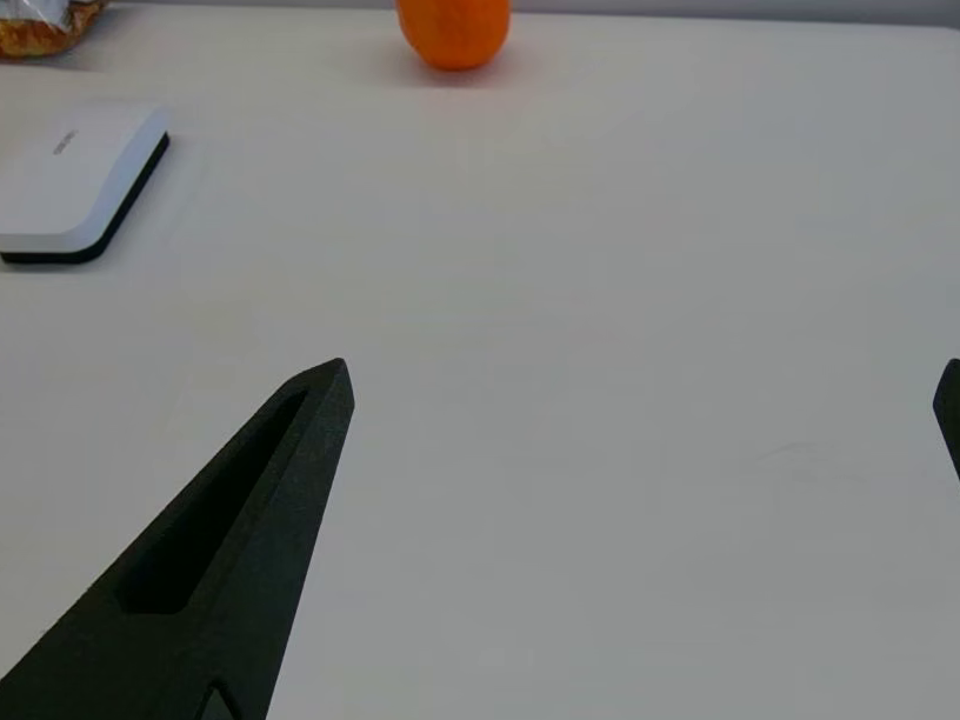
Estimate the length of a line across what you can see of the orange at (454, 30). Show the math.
Physical size ~ 7.6 cm
Opposite edges: (401, 30), (508, 30)
Apparent size = 508 - 401 = 107 px
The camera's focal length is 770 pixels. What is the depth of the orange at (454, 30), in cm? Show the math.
Distance = focal length * physical size / apparent size = 770 * 7.6 / 107 = 54.7 cm
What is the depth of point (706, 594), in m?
0.287
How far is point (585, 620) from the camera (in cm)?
27.9
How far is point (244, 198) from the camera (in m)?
0.457
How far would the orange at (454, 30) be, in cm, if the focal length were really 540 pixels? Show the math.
Distance = focal length * physical size / apparent size = 540 * 7.6 / 107 = 38.4 cm
